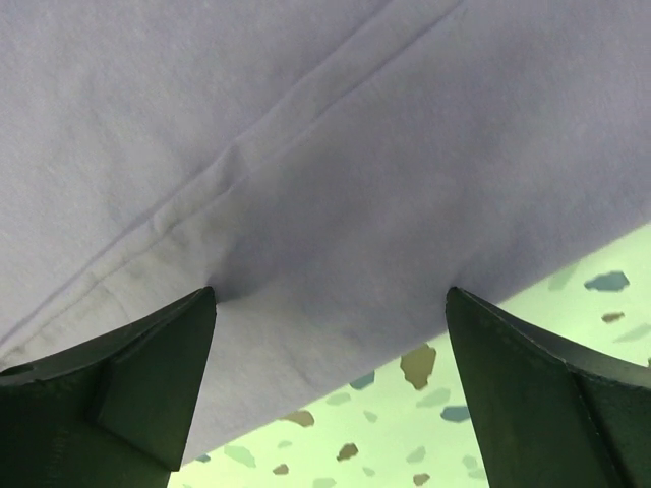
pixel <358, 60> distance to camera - 0.115 meters
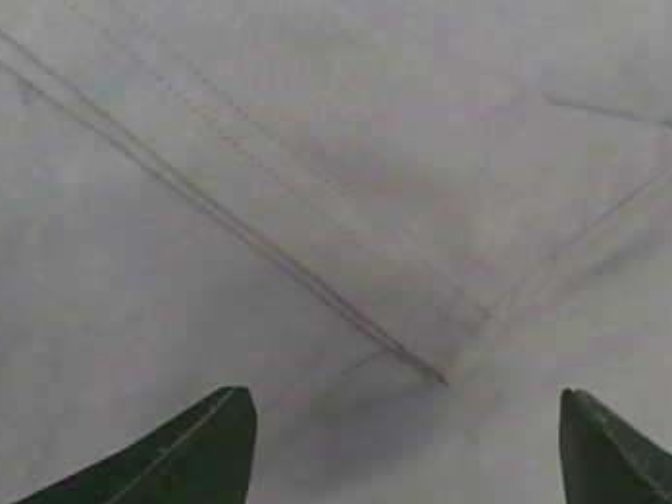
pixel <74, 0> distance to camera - 0.172 meters
